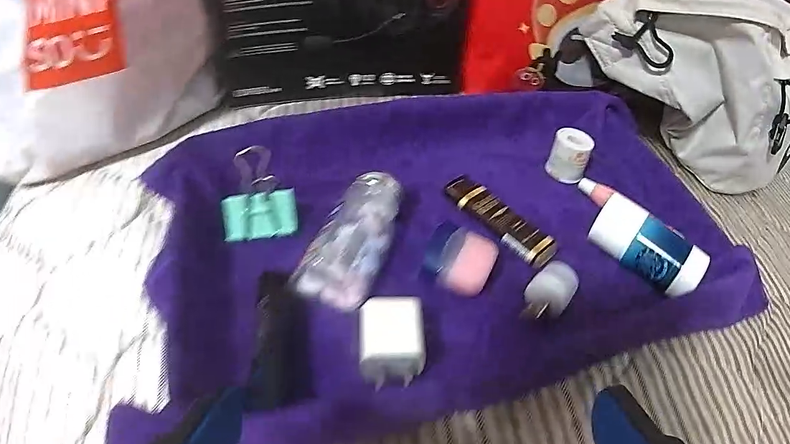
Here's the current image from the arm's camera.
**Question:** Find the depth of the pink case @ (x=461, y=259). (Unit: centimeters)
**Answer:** 23.2 centimeters.

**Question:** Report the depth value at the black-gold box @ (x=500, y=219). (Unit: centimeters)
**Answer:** 26.3 centimeters.

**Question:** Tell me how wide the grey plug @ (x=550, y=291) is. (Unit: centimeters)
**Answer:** 2.4 centimeters.

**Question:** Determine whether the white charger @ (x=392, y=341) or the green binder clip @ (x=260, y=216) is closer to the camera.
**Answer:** The white charger.

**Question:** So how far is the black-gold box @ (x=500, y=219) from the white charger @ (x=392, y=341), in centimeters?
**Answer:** 11.3 centimeters.

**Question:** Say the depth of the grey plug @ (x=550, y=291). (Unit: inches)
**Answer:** 8.7 inches.

